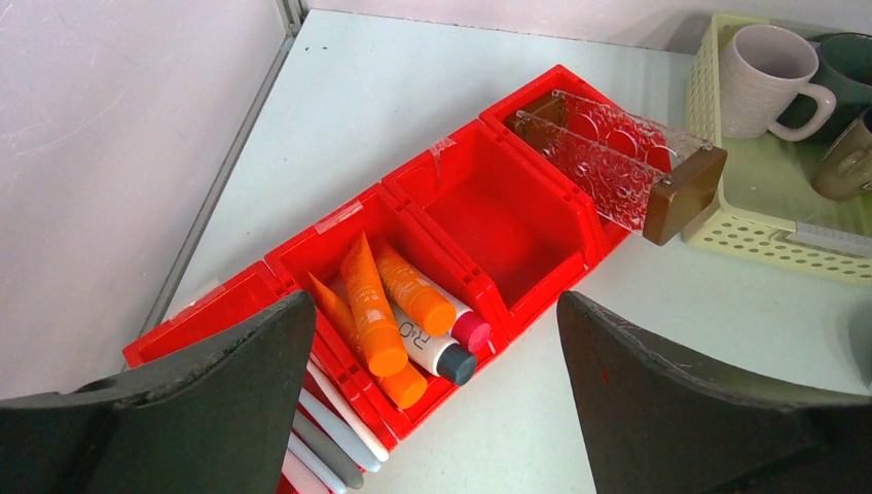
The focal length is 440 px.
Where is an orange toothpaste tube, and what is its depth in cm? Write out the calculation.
Position in the image: (419, 298)
Endpoints: (398, 305), (424, 278)
Apparent size = sqrt((424 - 398)^2 + (305 - 278)^2) = 37 px
Real size: about 3.0 cm
Depth = focal length * real size / apparent size = 440 * 3.0 / 37 = 35.7 cm
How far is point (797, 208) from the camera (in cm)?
48.3
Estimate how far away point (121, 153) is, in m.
0.403
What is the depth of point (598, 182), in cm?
40.8
